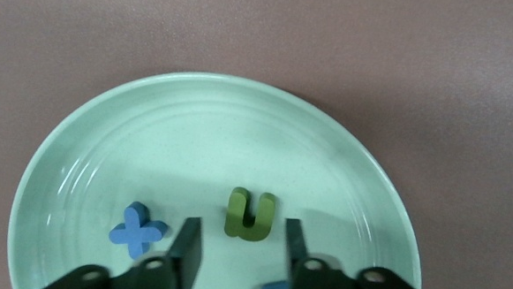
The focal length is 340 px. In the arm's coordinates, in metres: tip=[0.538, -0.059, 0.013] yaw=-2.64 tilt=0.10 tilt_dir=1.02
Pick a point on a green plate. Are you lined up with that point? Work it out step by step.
Green plate: pixel (84, 161)
Going straight down, the gripper lands at: (243, 243)
Gap right in the image ≈ -0.081 m
Gap up in the image ≈ 0.041 m
Image right, in the arm's axes = (cos(yaw), sin(yaw)) = (cos(-2.64), sin(-2.64)) = (-0.877, -0.481)
Image up, in the arm's axes = (-sin(yaw), cos(yaw)) = (0.481, -0.877)
Move = gap right × image right + gap up × image up = -0.081 × (-0.877, -0.481) + 0.041 × (0.481, -0.877) = (0.091, 0.003) m
New position = tip + move = (0.538, -0.059) + (0.091, 0.003) = (0.629, -0.056) m
Length of the move = √(0.091² + 0.003²) = 0.091 m
Lined up (within 0.02 m)? 0.091 ≥ 0.02, so no
